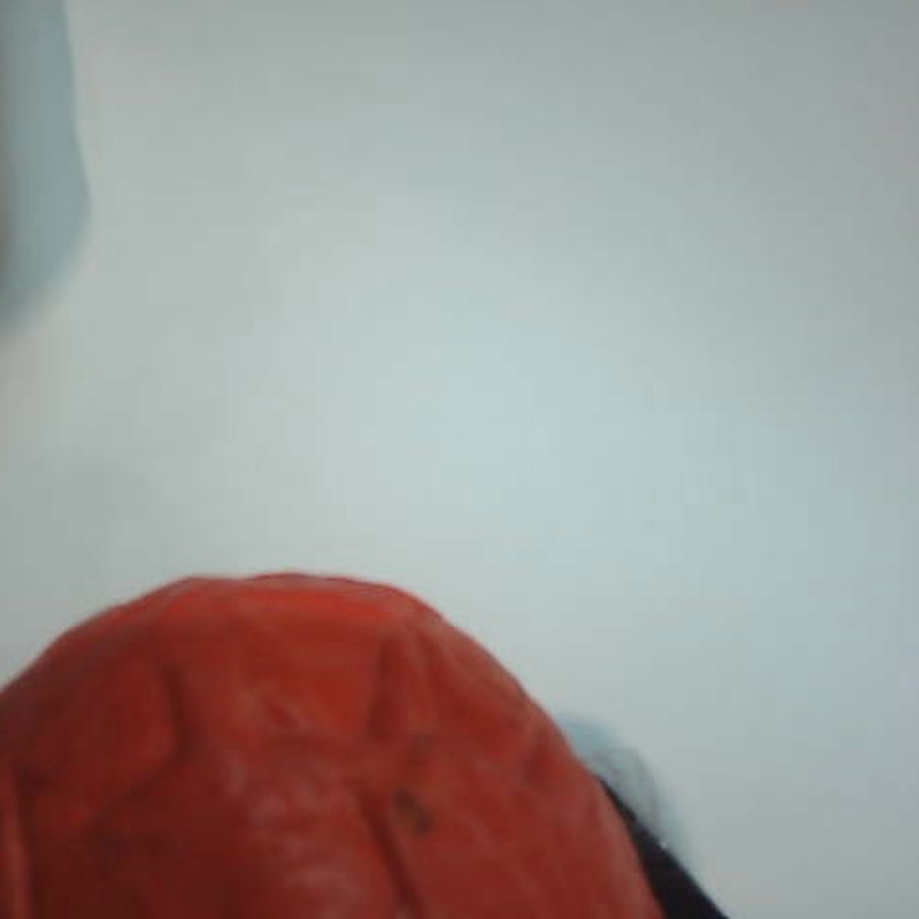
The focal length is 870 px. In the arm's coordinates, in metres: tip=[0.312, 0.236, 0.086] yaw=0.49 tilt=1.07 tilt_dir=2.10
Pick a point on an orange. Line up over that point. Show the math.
Orange: pixel (252, 768)
Spot straight below the gripper: (275, 795)
Error right in the image ≈ 0.003 m
Error up in the image ≈ -0.001 m
Image right, in the arm's axes = (cos(yaw), sin(yaw)) = (cos(0.49), sin(0.49)) = (0.882, 0.471)
Image up, in the arm's axes = (-sin(yaw), cos(yaw)) = (-0.471, 0.882)
Move = error right × image right + error up × image up = 0.003 × (0.882, 0.471) + (-0.001) × (-0.471, 0.882) = (0.003, 0.001) m
New position = tip + move = (0.312, 0.236) + (0.003, 0.001) = (0.315, 0.237) m
Length of the move = √(0.003² + 0.001²) = 0.003 m
Lined up to begin with (within 0.02 m)? 0.003 < 0.02, so yes
